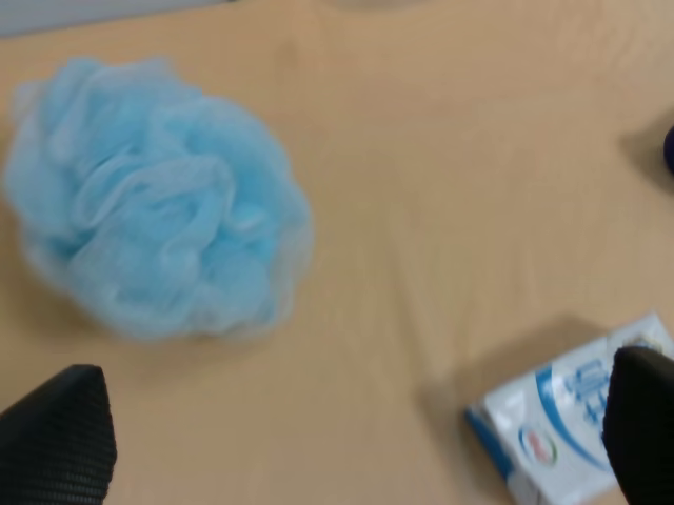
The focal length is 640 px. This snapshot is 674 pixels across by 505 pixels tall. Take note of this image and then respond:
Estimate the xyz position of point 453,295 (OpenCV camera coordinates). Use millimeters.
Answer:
(66, 24, 377)

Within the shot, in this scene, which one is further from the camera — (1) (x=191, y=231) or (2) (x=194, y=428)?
(2) (x=194, y=428)

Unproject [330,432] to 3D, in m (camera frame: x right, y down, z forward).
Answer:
(-0.005, 0.095, 0.343)

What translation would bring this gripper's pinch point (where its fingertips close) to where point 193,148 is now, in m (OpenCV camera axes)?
(-0.063, -0.070, 0.139)

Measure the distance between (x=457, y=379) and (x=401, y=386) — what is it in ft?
0.105

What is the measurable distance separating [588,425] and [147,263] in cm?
22.1

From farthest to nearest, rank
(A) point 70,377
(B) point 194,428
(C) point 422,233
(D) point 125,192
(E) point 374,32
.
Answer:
(E) point 374,32, (C) point 422,233, (B) point 194,428, (D) point 125,192, (A) point 70,377

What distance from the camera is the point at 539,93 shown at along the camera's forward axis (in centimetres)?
43.3

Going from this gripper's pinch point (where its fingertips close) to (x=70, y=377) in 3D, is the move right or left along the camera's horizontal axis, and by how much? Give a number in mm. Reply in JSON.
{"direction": "left", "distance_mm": 50}

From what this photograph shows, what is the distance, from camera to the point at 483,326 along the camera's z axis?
0.372 meters

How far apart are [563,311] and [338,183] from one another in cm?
15.4

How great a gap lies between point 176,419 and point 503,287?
19.9 cm

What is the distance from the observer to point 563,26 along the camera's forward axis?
45.5 cm

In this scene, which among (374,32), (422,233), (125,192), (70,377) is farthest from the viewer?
(374,32)

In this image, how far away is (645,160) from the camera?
0.424 m

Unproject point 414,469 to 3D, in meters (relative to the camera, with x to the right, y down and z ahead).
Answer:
(0.039, 0.114, 0.342)

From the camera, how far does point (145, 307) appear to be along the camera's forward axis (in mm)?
266

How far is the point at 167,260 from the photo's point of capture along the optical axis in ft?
0.839

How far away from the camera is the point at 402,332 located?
1.200 ft

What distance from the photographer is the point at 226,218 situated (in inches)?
10.59

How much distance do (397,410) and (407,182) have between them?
0.139 m

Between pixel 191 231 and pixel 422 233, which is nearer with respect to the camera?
pixel 191 231

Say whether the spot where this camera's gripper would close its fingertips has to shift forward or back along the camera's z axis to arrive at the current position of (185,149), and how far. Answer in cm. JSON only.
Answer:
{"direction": "forward", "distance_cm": 13.6}

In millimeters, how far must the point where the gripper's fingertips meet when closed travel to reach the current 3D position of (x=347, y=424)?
234

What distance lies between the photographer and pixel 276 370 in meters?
0.351

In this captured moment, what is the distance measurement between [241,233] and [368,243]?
118 millimetres

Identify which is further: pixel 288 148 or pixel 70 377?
pixel 288 148
